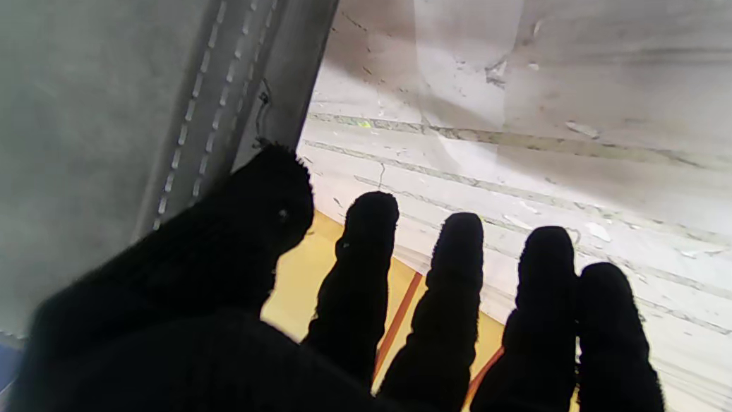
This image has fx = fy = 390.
Who's closer to the camera, the spot at pixel (x=714, y=17) or the spot at pixel (x=442, y=40)? Tell me briefly.
Answer:
The spot at pixel (x=714, y=17) is the nearer one.
Estimate how far from the lens the spot at pixel (x=469, y=32) is. A rough figure will do. Tell me briefly.
Answer:
0.14 m.
Does the spot at pixel (x=718, y=117) or the spot at pixel (x=348, y=110) sit farther from the camera? Tell me briefly.
Answer:
The spot at pixel (x=348, y=110) is further away.
Has the spot at pixel (x=678, y=328) got more than 0.4 m of space between it and the camera?
Answer:
no
